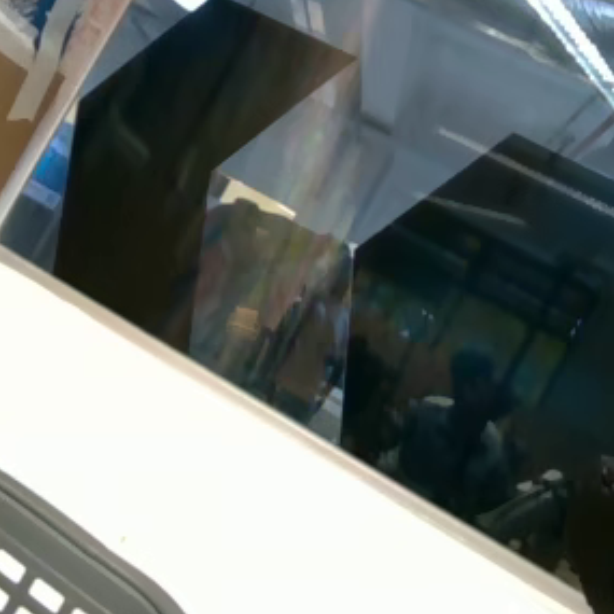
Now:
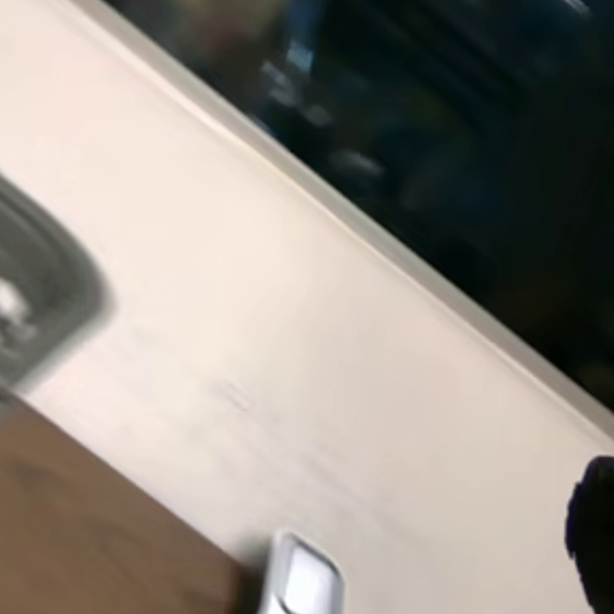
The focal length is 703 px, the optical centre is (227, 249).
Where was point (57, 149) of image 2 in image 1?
[146, 482]
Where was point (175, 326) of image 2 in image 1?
out of view
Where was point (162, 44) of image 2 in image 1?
[224, 379]
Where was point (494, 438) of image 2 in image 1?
out of view
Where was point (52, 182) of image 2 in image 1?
[145, 512]
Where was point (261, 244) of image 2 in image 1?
[336, 546]
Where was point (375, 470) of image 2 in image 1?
out of view
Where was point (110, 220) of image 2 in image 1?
[199, 541]
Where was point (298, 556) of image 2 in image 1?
out of view
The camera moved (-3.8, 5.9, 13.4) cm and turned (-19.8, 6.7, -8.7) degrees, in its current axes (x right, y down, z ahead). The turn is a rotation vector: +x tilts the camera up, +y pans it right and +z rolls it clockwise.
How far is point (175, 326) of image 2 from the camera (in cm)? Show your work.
Match in image 1: out of view, so can't triangulate
Depth by eye ≈ 71.6 cm
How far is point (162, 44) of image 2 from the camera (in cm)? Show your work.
Match in image 1: (224, 379)
Lens distortion: small
With the camera's turn undone = (224, 379) rotated by (19.8, -6.7, 8.7) degrees = (140, 126)
Parallax in y = 126 - 44 = 82 px
Pixels from centre = 126 - 249 = -123 px
Depth = (focal length × move down - pixels from centre × move ahead) / parallax = (703 × 5.9 - (-123) × 13.4) / 82 = (4147.7 - (-1648.2)) / 82 = 5795.9 / 82 = 70.7 cm
